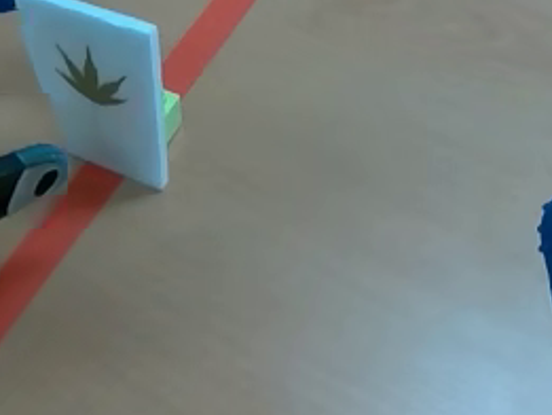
Going by depth from the camera, is the surface at column 487, row 161 the nearer one relative to the surface at column 212, row 356? No
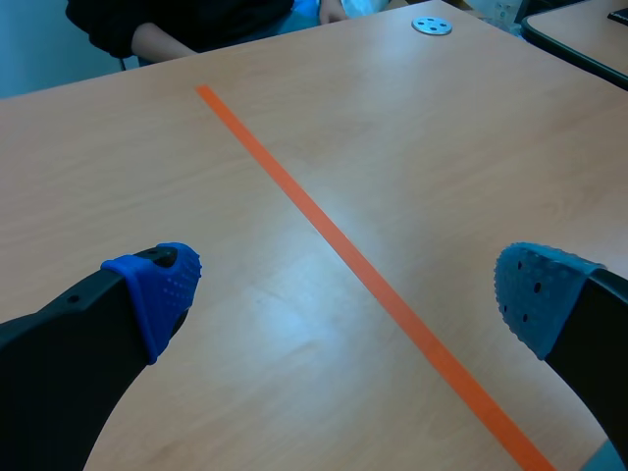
Going by depth from the camera, is the surface at column 291, row 183 the nearer one relative to the surface at column 258, row 33? Yes
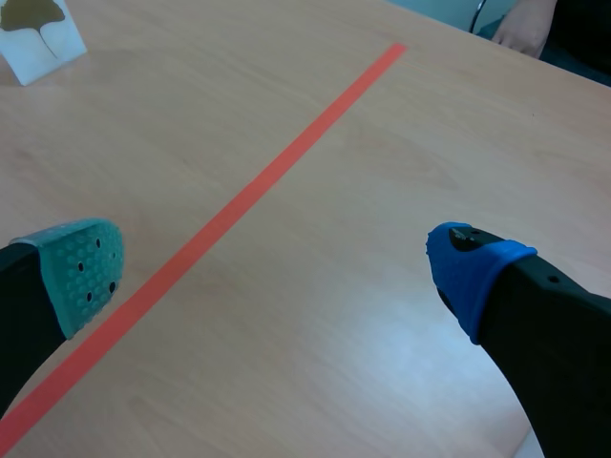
Going by depth from the camera, is the surface at column 346, row 437 the nearer one relative to the surface at column 144, row 56? Yes
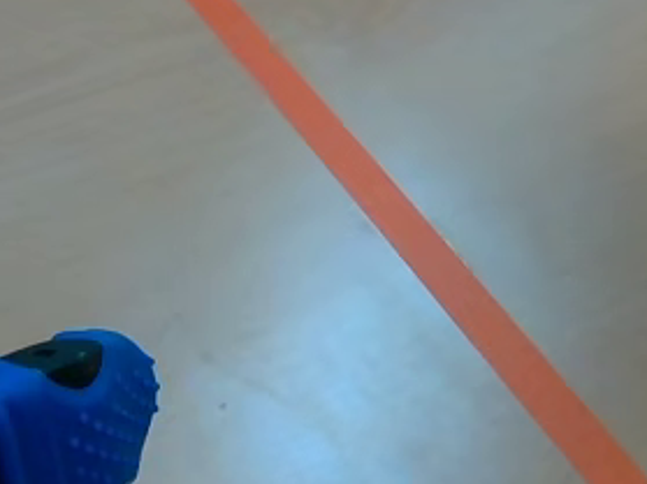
Going by depth from the camera, is the surface at column 481, row 86 the nearer one relative to the surface at column 437, row 269? No
